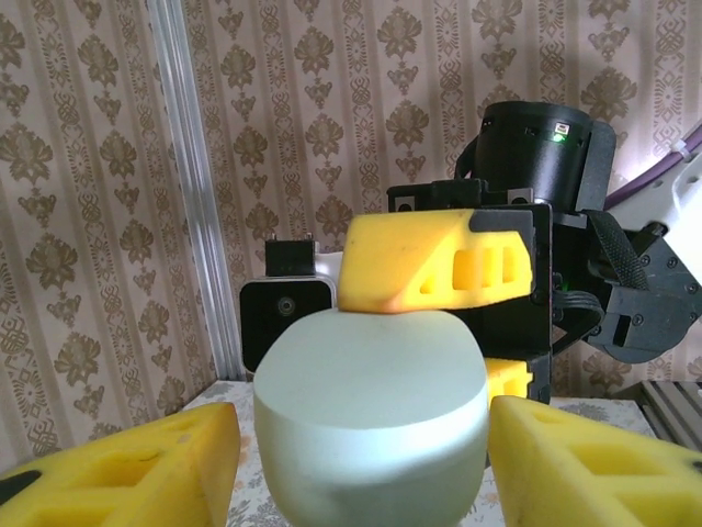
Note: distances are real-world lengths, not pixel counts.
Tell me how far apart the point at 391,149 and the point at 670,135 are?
1.271ft

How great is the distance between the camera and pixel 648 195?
255 millimetres

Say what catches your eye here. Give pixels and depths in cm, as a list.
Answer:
- case (371, 417): 5.8 cm

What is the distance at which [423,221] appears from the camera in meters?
0.105

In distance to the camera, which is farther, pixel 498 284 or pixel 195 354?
pixel 195 354

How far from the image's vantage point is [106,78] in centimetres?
63.8

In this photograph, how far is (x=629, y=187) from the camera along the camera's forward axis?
0.891 ft

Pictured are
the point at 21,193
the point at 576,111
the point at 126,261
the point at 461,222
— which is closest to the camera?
the point at 461,222

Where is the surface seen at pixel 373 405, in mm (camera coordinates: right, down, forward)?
(3, 20, 60)

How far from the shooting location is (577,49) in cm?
58.4

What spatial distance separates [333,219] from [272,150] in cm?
16.2

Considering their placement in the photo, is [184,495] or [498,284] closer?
[184,495]

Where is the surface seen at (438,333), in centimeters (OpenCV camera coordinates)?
(1.6, 1.3, 8.3)

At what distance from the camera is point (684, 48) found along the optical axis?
21.62 inches

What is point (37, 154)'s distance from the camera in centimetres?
53.6

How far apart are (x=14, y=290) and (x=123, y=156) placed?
0.257 metres

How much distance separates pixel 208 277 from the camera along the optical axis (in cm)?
81.9

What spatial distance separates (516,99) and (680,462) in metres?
0.648
